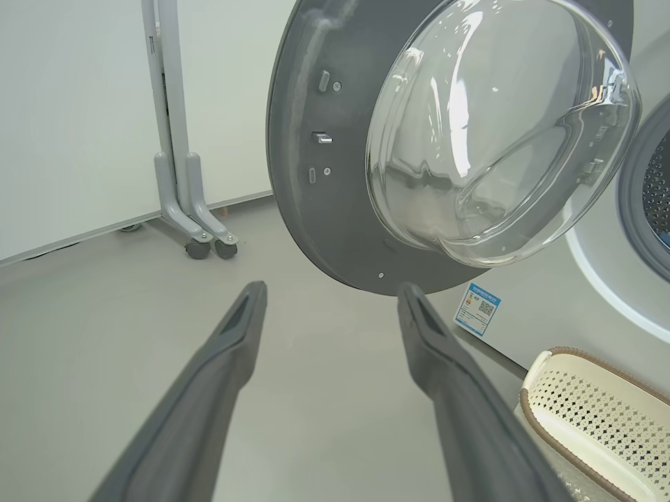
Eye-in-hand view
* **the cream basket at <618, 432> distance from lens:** 55.7 centimeters
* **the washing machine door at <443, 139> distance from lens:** 31.4 centimeters
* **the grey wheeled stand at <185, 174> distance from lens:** 95.6 centimeters
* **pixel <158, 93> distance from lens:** 82.8 centimeters
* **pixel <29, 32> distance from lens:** 61.7 centimeters
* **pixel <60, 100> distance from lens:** 70.8 centimeters
